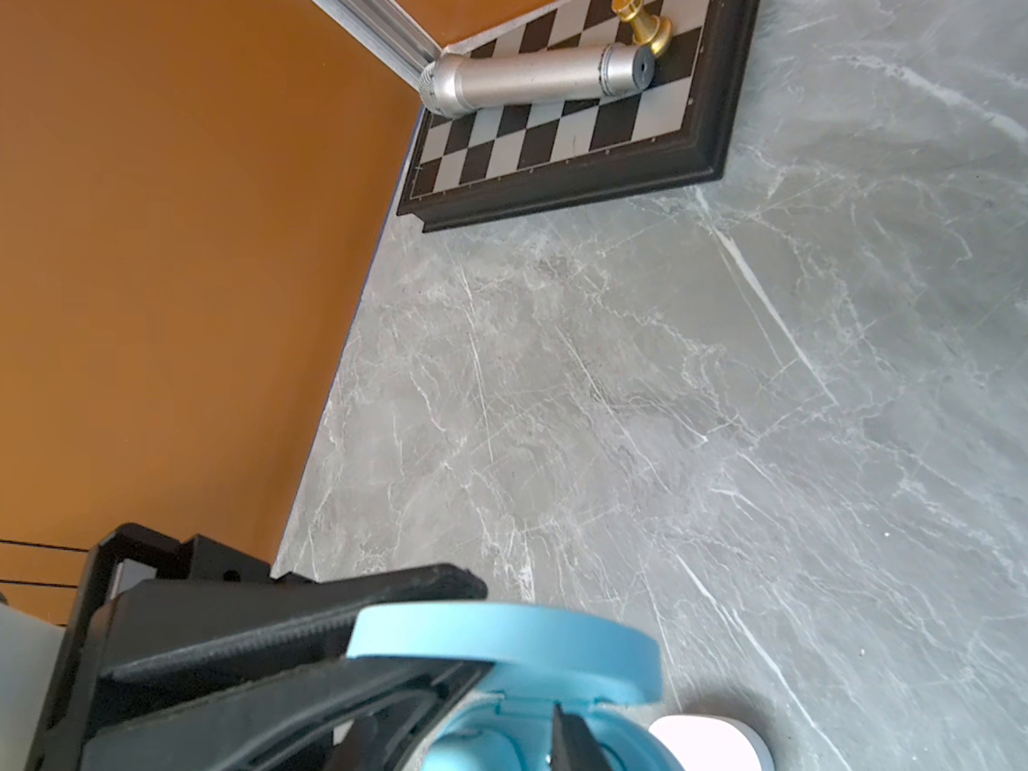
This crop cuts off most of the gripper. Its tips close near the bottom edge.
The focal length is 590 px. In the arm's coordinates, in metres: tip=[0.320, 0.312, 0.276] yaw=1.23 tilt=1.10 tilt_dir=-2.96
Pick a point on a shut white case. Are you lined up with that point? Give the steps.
Shut white case: at (712, 762)
Going straight down, the gripper lands at: (526, 743)
Gap right in the image ≈ -0.067 m (as if seen from straight overhead; perspective puts the point's pixel right of the landing spot)
Gap up in the image ≈ -0.021 m
Image right, in the arm's axes = (cos(yaw), sin(yaw)) = (cos(1.23), sin(1.23)) = (0.334, 0.942)
Image up, in the arm's axes = (-sin(yaw), cos(yaw)) = (-0.942, 0.334)
Move = gap right × image right + gap up × image up = -0.067 × (0.334, 0.942) + (-0.021) × (-0.942, 0.334) = (-0.003, -0.070) m
New position = tip + move = (0.320, 0.312) + (-0.003, -0.070) = (0.317, 0.242) m
Length of the move = √((-0.003)² + (-0.070)²) = 0.070 m
Lined up (within 0.02 m)? 0.070 ≥ 0.02, so no
